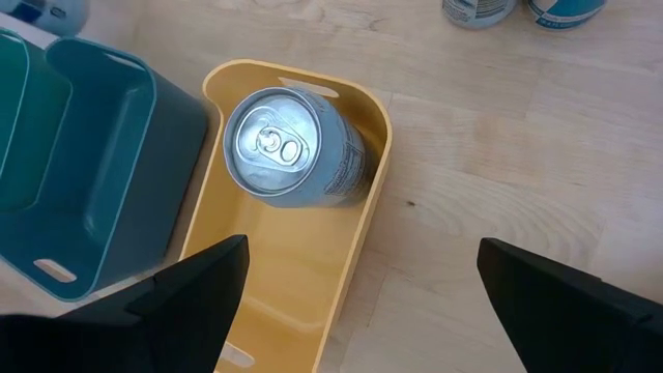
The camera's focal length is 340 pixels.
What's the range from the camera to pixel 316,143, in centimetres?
About 16.0 centimetres.
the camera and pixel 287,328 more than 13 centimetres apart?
Yes
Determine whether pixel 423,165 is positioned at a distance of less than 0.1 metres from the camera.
No
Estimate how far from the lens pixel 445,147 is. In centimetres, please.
It's about 25.9 centimetres away.
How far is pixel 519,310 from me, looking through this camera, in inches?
Roughly 3.4 inches.
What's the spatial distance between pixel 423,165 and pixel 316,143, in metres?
Close to 0.131 metres.
